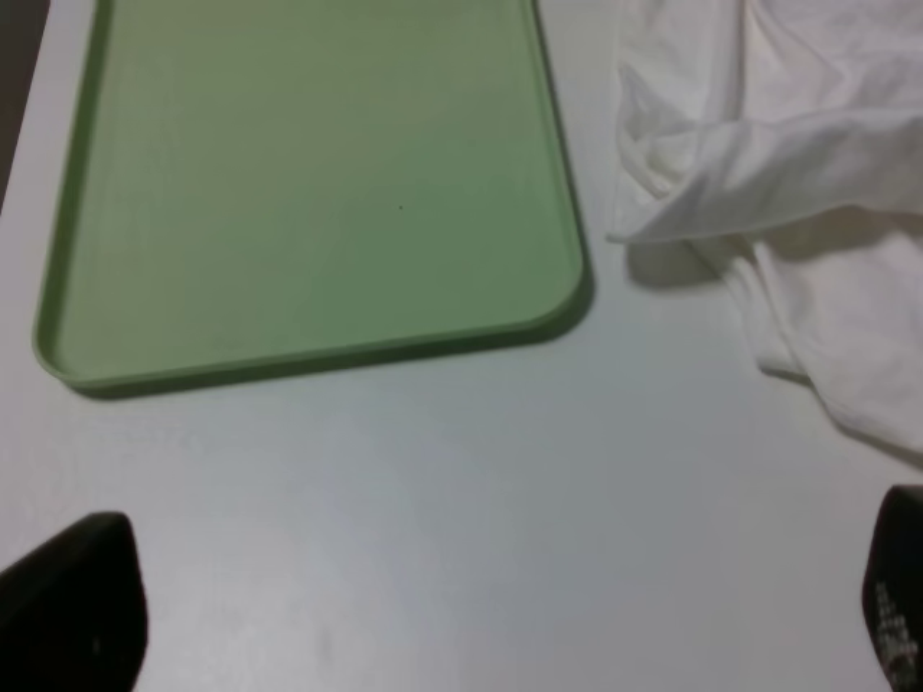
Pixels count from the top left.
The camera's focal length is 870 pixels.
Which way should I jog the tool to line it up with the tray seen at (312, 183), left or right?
Pretty sure it's left.
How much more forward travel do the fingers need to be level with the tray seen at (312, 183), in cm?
Approx. 29.7 cm.
